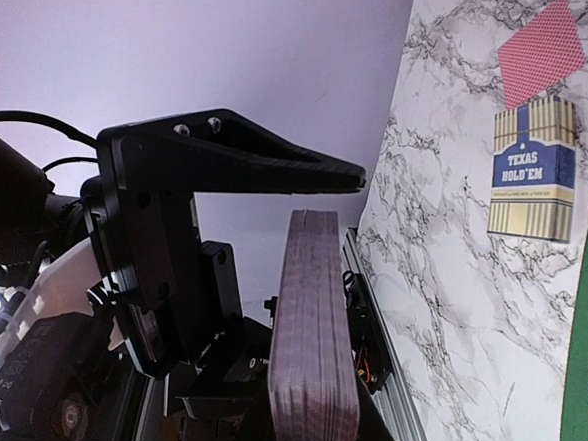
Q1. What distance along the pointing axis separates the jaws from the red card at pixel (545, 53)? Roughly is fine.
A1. 16 centimeters

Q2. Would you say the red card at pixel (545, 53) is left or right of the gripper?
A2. right

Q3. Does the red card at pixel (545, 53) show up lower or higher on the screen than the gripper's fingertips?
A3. higher

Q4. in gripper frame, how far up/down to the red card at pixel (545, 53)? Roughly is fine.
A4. up 11 centimeters

